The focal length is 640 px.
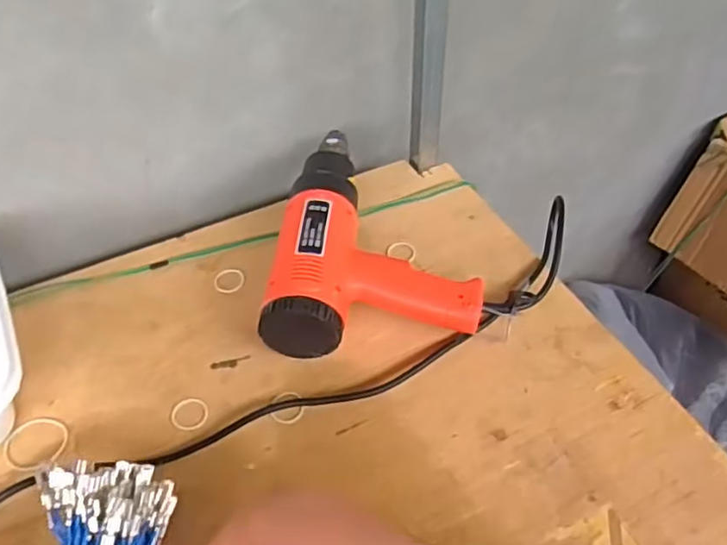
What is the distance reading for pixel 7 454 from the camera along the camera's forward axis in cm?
52.7

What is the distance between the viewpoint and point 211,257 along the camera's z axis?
2.161 ft

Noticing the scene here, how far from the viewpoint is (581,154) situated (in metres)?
1.062

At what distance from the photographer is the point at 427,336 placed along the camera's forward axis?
0.586 m

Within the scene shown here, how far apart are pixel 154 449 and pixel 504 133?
0.666 meters

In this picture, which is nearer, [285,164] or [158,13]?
[158,13]

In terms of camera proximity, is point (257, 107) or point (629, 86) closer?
point (257, 107)

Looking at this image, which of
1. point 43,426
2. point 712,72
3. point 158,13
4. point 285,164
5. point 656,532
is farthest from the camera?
point 712,72

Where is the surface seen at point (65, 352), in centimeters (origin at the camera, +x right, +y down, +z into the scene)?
(-26.5, 7.1, 58.5)

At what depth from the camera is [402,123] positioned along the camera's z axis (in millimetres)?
799

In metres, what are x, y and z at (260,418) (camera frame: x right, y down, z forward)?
(-0.085, 0.120, 0.533)

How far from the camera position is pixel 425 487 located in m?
0.491

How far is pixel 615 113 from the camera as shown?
103.9 cm

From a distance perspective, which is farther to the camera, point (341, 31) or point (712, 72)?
point (712, 72)

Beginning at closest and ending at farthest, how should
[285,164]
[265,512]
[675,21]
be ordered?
[265,512]
[285,164]
[675,21]

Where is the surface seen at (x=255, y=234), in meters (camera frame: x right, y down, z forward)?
(-0.114, -0.040, 0.691)

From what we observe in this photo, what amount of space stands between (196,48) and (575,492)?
52.9cm

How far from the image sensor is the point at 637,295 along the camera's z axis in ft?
4.009

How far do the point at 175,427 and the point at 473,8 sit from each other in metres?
0.581

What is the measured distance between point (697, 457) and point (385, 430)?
0.248 m

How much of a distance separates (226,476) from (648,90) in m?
0.924

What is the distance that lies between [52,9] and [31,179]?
0.162 m

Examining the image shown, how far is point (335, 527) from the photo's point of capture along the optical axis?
360 mm
